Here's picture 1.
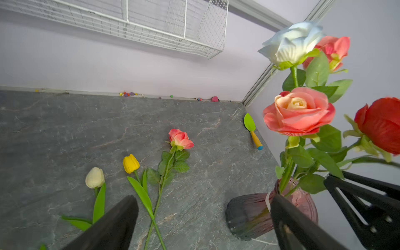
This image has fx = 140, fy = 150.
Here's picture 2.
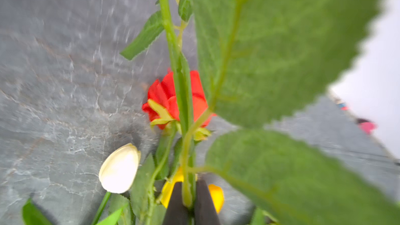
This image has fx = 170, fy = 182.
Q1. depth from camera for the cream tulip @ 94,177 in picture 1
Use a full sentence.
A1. Measured from the camera, the cream tulip @ 94,177 in picture 1 is 32.5 centimetres away.

